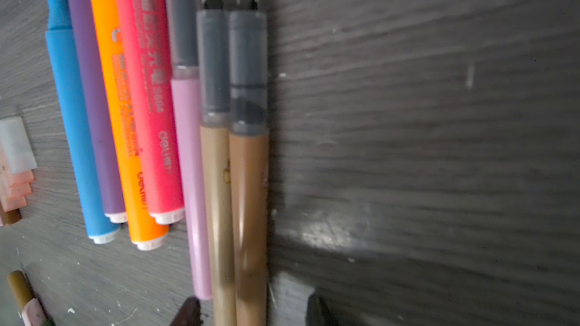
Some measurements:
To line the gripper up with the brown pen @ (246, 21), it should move 0.2 centimetres to the left and 7.9 centimetres up.
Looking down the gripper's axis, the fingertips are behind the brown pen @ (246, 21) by 2.2 centimetres.
